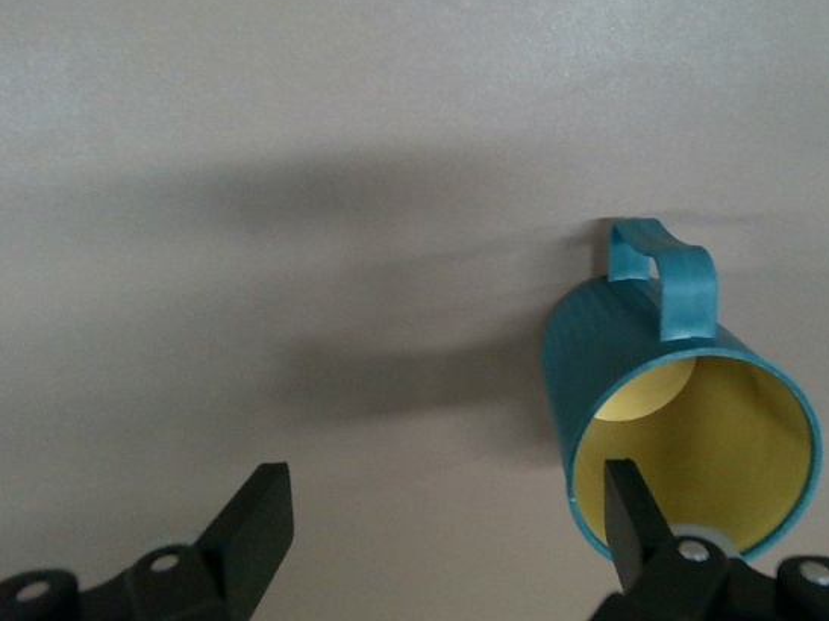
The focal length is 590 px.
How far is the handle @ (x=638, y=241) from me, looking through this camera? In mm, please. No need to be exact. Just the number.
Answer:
211
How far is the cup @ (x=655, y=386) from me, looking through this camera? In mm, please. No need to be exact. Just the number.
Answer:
267
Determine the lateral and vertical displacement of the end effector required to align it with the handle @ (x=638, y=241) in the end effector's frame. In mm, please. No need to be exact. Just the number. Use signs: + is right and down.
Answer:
+65, -60
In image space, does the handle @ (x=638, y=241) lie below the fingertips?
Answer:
no
